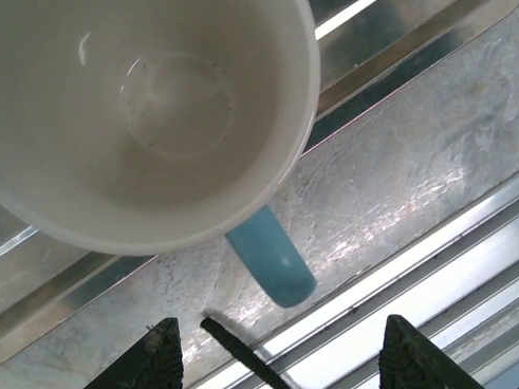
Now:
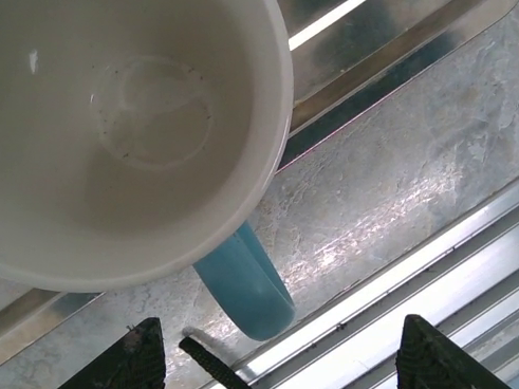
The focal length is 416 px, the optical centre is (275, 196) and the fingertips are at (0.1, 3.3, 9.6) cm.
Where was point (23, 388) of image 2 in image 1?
[54, 364]
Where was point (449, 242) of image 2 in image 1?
[457, 230]
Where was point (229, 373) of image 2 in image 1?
[248, 352]
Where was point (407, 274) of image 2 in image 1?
[417, 260]
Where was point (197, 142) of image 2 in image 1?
[219, 132]
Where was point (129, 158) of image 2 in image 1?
[155, 146]
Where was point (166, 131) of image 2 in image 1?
[190, 122]
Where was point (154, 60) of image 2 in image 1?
[180, 55]
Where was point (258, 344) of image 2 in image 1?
[274, 325]
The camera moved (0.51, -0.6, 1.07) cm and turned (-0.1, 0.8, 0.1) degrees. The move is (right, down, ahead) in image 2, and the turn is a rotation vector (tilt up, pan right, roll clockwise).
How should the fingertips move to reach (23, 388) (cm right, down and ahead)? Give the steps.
In image 1: (54, 364)
Lens distortion: small
With the camera's turn undone = (54, 364) rotated by (0.1, -0.8, -0.1) degrees = (47, 365)
Disparity in x = 47 - 23 = 24 px
Pixels from centre = 47 - 275 = -228 px
Depth = (focal length · move right - pixels from centre · move ahead) / disparity = (416 · 0.51 - (-228) · 1.07) / 24 = (212.16 - (-243.96)) / 24 = 456.12 / 24 = 19.0 cm
Right of the camera ≈ -11.7 cm
Down from the camera ≈ 8.9 cm
From the fingertips = (right, down, depth) - fingertips = (-11.7, 8.9, 19.0) - (0.1, 3.3, 9.6) = (-11.8, 5.6, 9.4) cm
Between the fingers? no
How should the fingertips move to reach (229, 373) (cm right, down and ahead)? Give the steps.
In image 1: (248, 352)
Lens distortion: small
With the camera's turn undone = (248, 352) rotated by (0.1, -0.8, -0.1) degrees = (242, 351)
Disparity in y = 351 - 373 = -22 px
Pixels from centre = 351 - 196 = 155 px
Depth = (focal length · move down - pixels from centre · move ahead) / disparity = (416 · (-0.6) - 155 · 1.07) / (-22) = (-249.6 - 165.85) / (-22) = -415.45 / (-22) = 18.9 cm
Right of the camera = (x - centre x) · depth / focal length = (229 - 275) · 18.9 / 416 = -2.1 cm
Down from the camera = (y - centre y) · depth / focal length = (373 - 196) · 18.9 / 416 = 8.0 cm
From the fingertips = (right, down, depth) - fingertips = (-2.1, 8.0, 18.9) - (0.1, 3.3, 9.6) = (-2.2, 4.7, 9.3) cm
Between the fingers? no
